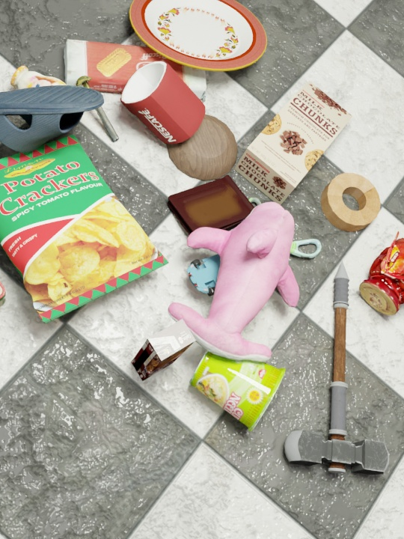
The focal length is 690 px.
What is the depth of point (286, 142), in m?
1.076
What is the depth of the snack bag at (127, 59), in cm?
108.9
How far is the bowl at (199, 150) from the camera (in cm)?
108.4
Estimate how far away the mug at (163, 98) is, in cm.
104.3
